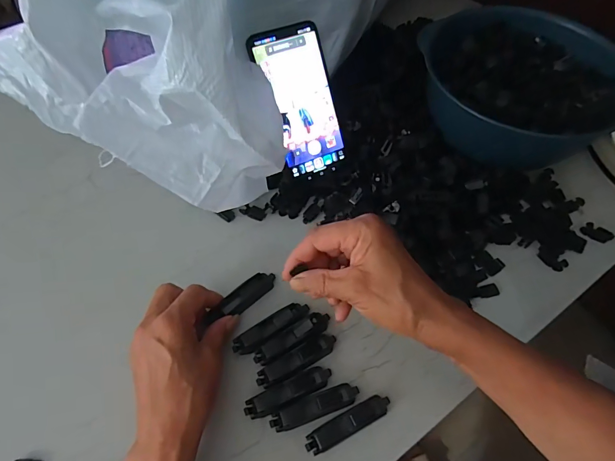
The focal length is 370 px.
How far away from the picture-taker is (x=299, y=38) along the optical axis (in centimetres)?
38.4

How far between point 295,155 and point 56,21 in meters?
0.241

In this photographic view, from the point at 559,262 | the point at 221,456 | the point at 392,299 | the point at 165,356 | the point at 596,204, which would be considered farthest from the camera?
the point at 596,204

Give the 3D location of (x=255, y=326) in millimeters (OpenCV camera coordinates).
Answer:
(-47, 88, 344)

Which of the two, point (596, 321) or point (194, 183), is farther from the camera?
point (596, 321)

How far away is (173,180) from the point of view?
0.299 meters

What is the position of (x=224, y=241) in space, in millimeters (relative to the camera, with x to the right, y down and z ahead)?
(-88, 12, 398)

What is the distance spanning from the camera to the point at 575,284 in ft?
1.209

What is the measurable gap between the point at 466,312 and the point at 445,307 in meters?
0.019

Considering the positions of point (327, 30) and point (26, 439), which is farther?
point (327, 30)

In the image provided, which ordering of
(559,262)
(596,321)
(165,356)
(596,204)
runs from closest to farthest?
(165,356)
(559,262)
(596,204)
(596,321)

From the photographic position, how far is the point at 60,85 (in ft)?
1.058

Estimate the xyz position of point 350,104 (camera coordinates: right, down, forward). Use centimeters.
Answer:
(5.2, -15.3, 45.6)

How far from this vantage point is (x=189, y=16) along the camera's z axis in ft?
0.833

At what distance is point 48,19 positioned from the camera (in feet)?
1.023

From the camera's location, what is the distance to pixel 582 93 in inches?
16.39

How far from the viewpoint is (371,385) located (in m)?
0.324

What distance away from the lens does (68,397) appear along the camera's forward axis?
33.0cm

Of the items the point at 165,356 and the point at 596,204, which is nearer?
the point at 165,356

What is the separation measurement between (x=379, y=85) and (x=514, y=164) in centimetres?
18.4

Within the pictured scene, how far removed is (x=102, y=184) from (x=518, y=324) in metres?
0.464

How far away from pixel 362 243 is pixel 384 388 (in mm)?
145

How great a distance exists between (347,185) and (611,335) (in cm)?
84.7
